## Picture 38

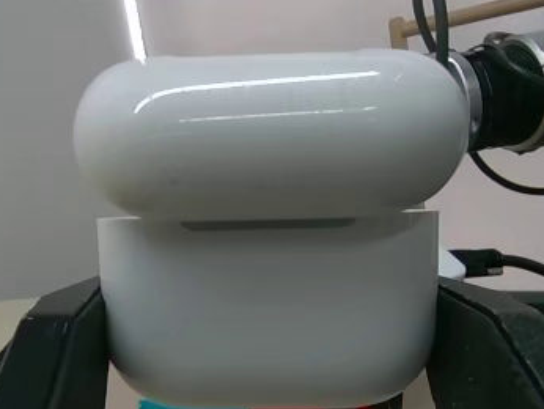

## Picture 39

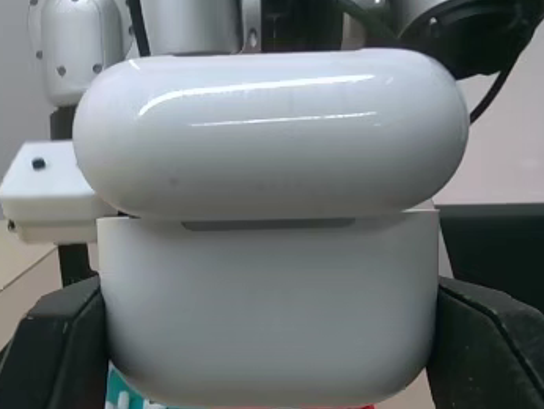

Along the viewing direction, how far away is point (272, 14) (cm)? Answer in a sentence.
The camera is 31.0 cm from point (272, 14).
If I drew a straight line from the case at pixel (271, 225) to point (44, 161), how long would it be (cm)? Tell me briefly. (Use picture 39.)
approx 18.5 cm
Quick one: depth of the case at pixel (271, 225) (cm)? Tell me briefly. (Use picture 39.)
8.7 cm.
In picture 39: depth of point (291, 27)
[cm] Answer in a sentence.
I'd estimate 31.6 cm.
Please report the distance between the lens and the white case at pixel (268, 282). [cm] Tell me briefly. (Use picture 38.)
8.7 cm.
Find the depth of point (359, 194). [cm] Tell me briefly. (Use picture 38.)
7.8 cm from the camera.
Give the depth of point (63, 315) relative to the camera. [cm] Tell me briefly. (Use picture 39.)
Looks like 7.8 cm.
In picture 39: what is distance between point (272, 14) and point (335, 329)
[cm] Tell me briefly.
Estimated: 24.7 cm.
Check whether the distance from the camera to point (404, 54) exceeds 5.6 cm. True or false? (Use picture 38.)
True
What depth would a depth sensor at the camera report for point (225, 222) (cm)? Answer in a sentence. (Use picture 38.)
Point (225, 222) sits about 8.6 cm away.
